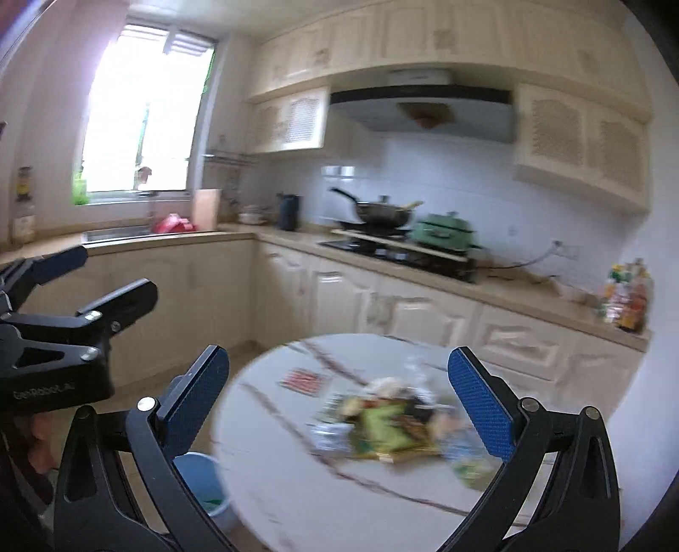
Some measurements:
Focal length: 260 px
<question>please estimate depth for pixel x=329, y=468
Tell me briefly.</question>
<answer>I'd estimate 257 millimetres.</answer>
<question>I want to know how far pixel x=540, y=131 is from the camera. Tell me briefly.</question>
<answer>Close to 734 millimetres.</answer>
<question>Compute the depth of pixel x=298, y=129 in camera coordinates. Tell me briefly.</question>
<answer>Somewhere near 1495 millimetres.</answer>
<question>Estimate, in the real 3D scene, the distance from pixel x=431, y=121 to pixel x=298, y=129. Tell me briefly.</question>
<answer>Estimated: 832 millimetres.</answer>
<question>For this image, determine the depth of pixel x=371, y=296. Tell me briefly.</question>
<answer>The camera is 1075 millimetres from pixel x=371, y=296.</answer>
